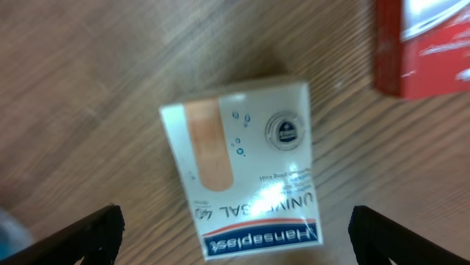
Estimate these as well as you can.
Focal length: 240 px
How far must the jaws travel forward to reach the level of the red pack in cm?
6.1cm.

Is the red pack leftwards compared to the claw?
No.

